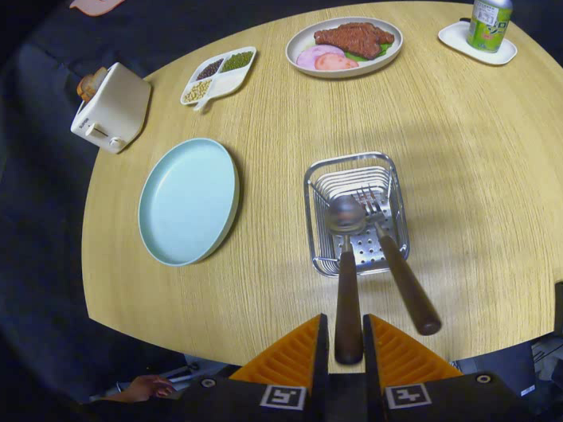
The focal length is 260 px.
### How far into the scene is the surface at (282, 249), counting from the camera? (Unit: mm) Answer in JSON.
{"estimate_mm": 310}

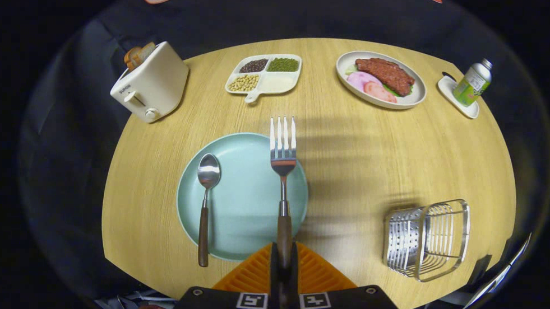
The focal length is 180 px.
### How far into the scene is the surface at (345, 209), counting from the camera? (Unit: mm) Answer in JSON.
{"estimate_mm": 235}

